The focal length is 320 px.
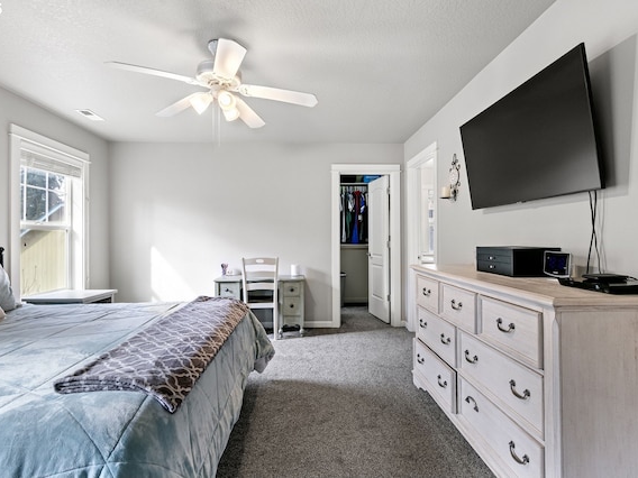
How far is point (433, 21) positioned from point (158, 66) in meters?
1.86

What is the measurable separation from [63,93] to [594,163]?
3.75 meters

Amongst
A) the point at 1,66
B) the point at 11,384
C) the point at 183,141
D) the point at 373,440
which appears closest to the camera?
the point at 11,384

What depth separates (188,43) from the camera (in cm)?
198

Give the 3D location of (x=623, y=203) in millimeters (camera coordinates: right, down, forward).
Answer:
(1274, -149, 1361)

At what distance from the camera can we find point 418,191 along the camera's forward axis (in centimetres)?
397

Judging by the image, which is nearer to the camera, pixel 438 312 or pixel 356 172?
pixel 438 312

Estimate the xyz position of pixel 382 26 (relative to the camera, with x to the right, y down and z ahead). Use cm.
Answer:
(37, -126, 187)

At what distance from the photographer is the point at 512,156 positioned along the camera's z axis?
1931 mm

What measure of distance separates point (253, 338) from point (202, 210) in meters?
2.38

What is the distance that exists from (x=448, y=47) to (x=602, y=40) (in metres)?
0.85

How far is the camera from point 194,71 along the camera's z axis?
7.59 feet

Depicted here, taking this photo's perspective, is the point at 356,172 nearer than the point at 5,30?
No

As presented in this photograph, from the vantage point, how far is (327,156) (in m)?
4.15

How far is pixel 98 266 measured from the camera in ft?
12.5

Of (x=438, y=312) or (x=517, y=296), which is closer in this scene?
(x=517, y=296)

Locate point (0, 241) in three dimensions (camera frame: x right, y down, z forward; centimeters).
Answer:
(-265, 2, 254)

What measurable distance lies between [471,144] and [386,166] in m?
1.89

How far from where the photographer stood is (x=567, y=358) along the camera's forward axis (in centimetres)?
110

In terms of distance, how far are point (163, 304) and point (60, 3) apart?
184cm

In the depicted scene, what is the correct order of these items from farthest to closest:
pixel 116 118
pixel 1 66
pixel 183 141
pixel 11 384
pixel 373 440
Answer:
pixel 183 141, pixel 116 118, pixel 1 66, pixel 373 440, pixel 11 384

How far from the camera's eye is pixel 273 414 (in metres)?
2.05

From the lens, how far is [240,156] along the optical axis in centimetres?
410
